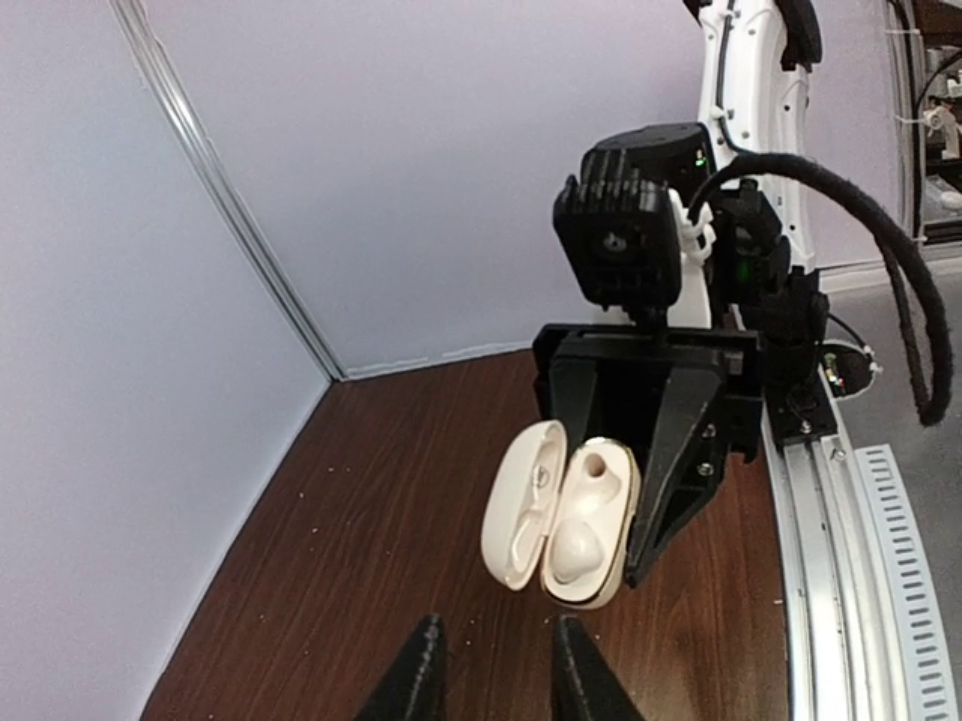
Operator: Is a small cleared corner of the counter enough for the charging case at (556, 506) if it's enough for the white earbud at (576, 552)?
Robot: no
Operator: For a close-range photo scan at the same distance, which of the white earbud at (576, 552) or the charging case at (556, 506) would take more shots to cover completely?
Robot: the charging case
